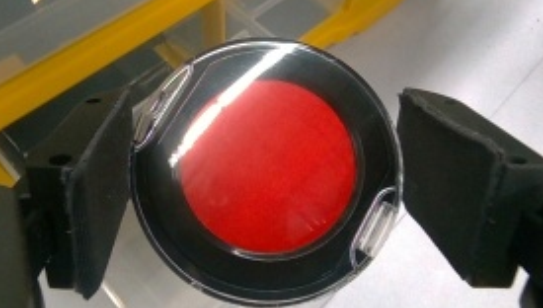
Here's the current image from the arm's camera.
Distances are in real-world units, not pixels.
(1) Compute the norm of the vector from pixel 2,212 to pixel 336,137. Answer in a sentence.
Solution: A string stretched from pixel 2,212 to pixel 336,137 would measure 6.4 cm.
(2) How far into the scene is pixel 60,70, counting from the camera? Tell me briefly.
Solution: The camera sees pixel 60,70 at a depth of 15.2 cm.
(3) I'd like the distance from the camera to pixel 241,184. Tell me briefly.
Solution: In camera coordinates, pixel 241,184 has a depth of 8.9 cm.
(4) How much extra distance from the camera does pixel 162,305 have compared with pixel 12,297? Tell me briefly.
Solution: The extra depth of pixel 162,305 over pixel 12,297 is 17.7 cm.
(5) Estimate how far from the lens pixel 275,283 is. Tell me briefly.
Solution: Pixel 275,283 lies at roughly 8.5 cm from the camera.
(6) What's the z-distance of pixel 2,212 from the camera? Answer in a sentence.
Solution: Relative to the camera, pixel 2,212 sits at a depth of 6.5 cm.
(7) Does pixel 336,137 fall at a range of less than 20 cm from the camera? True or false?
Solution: True
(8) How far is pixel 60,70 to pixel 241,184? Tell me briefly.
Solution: Pixel 60,70 and pixel 241,184 are 10.2 cm apart.
